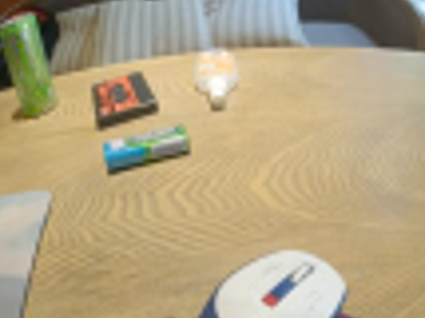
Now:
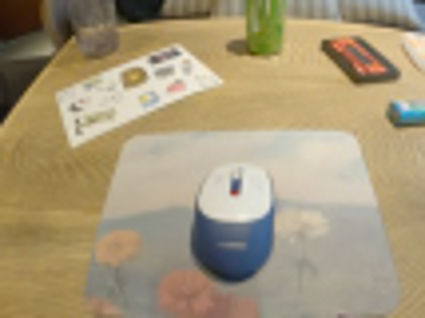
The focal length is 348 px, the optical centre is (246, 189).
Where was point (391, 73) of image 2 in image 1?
[143, 107]
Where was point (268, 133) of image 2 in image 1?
out of view
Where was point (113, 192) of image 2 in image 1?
out of view
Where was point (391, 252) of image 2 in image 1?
out of view
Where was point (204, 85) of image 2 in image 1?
out of view
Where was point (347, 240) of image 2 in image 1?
out of view
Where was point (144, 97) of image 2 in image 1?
out of view
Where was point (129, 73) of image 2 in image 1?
out of view
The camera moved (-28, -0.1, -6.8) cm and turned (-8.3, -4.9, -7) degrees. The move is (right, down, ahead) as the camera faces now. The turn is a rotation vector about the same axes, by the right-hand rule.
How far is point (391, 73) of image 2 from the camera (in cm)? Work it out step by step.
In image 1: (143, 107)
Lens distortion: too large to triangulate
Estimated depth ≈ 45.0 cm
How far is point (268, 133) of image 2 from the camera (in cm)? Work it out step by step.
In image 1: out of view, so can't triangulate
Estimated depth ≈ 38.4 cm
